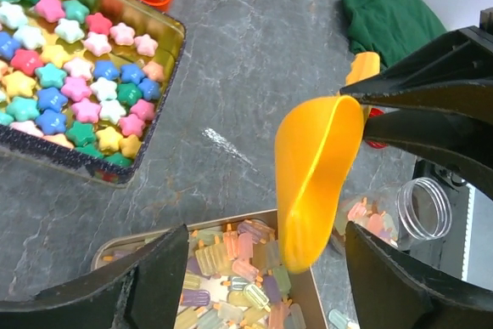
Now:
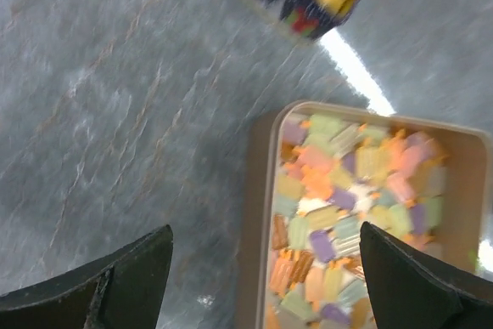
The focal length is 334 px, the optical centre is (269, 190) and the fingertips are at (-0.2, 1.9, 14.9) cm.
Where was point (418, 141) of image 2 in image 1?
[246, 228]
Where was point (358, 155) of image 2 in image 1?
[197, 257]
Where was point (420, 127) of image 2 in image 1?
[245, 217]
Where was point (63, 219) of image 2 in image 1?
out of view
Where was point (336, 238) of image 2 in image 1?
out of view
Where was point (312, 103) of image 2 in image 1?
[121, 240]
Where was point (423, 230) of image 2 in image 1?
[281, 297]
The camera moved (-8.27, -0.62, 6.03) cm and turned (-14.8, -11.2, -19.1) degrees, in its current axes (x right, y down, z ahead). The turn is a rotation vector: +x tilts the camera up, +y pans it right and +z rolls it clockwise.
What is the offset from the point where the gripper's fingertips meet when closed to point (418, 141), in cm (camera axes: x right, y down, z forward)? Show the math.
In image 1: (246, 228)
Lens distortion: small
With the camera's turn undone = (246, 228) rotated by (14.8, 11.2, 19.1) degrees = (314, 144)
Shift in x = 314 - 418 = -104 px
Pixels from centre = 314 - 269 = 45 px
Depth = (focal length × move right - pixels from centre × move ahead) / shift = (334 × (-8.27) - 45 × 6.03) / (-104) = (-2762.18 - 271.35) / (-104) = -3033.53 / (-104) = 29.2 cm
Right of the camera = (x - centre x) × depth / focal length = (418 - 269) × 29.2 / 334 = 13.0 cm
Down from the camera = (y - centre y) × depth / focal length = (141 - 190) × 29.2 / 334 = -4.3 cm
Offset = (right, down, depth) - fingertips = (13.0, -4.3, 29.2) - (-0.2, 1.9, 14.9) = (13.2, -6.2, 14.3) cm
Would closing now pinch that exact spot? no
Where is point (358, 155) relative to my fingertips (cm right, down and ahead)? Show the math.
In image 1: (197, 257)
Lens distortion: small
With the camera's turn undone = (197, 257) rotated by (14.8, 11.2, 19.1) degrees = (260, 155)
Shift in x = 260 - 358 = -98 px
Pixels from centre = 260 - 269 = -9 px
Depth = (focal length × move right - pixels from centre × move ahead) / shift = (334 × (-8.27) - (-9) × 6.03) / (-98) = (-2762.18 - (-54.27)) / (-98) = -2707.91 / (-98) = 27.6 cm
Right of the camera = (x - centre x) × depth / focal length = (358 - 269) × 27.6 / 334 = 7.4 cm
Down from the camera = (y - centre y) × depth / focal length = (155 - 190) × 27.6 / 334 = -2.9 cm
Offset = (right, down, depth) - fingertips = (7.4, -2.9, 27.6) - (-0.2, 1.9, 14.9) = (7.6, -4.8, 12.7) cm
Would closing now pinch that exact spot? no
